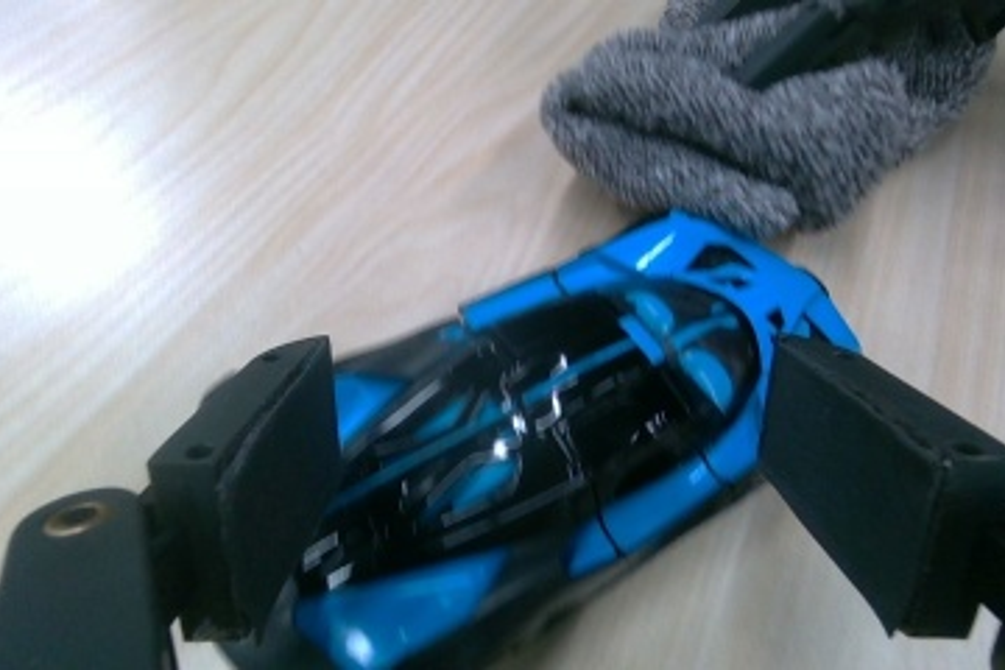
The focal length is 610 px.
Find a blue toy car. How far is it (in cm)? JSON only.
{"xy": [551, 422], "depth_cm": 11.3}
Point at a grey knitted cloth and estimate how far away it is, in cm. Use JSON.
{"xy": [763, 160], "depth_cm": 16.2}
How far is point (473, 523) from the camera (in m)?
0.108
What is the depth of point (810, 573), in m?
0.131
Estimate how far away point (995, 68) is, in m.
0.239
